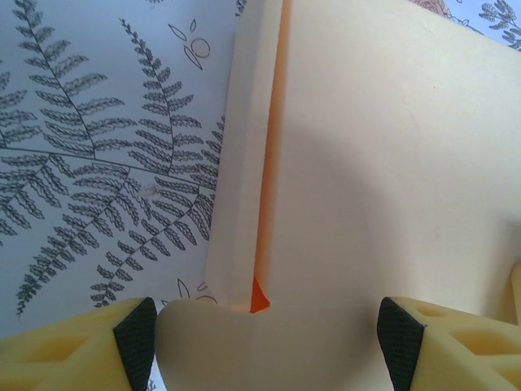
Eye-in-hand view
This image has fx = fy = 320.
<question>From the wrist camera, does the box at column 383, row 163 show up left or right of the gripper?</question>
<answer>right</answer>
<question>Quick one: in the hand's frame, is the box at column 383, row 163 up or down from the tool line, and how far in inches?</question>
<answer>1.4 up</answer>
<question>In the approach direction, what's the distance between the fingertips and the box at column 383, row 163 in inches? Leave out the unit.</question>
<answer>1.1</answer>
